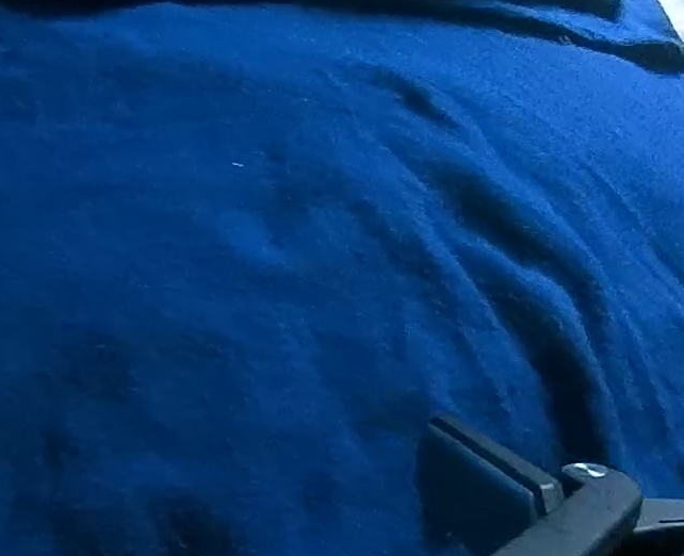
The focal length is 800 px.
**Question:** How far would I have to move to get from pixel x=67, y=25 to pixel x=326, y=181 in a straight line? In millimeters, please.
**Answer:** Roughly 122 mm

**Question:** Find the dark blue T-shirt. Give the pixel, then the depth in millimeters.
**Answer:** x=244, y=179, 250 mm

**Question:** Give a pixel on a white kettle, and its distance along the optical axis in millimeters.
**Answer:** Not in the image

